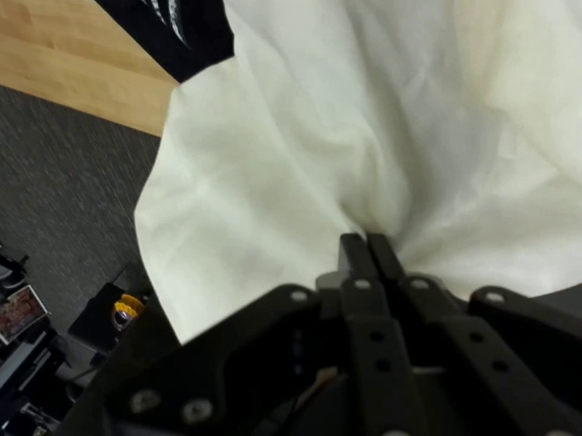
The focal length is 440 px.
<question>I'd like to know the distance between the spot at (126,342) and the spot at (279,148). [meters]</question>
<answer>~2.280m</answer>
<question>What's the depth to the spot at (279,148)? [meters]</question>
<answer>Close to 0.191m.</answer>
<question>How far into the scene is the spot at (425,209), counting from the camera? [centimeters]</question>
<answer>17.3cm from the camera.</answer>
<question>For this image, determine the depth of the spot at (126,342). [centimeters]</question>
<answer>Maybe 221.6cm.</answer>
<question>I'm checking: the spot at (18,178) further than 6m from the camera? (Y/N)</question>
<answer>N</answer>
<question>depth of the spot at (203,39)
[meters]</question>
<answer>The camera is 0.412m from the spot at (203,39).</answer>
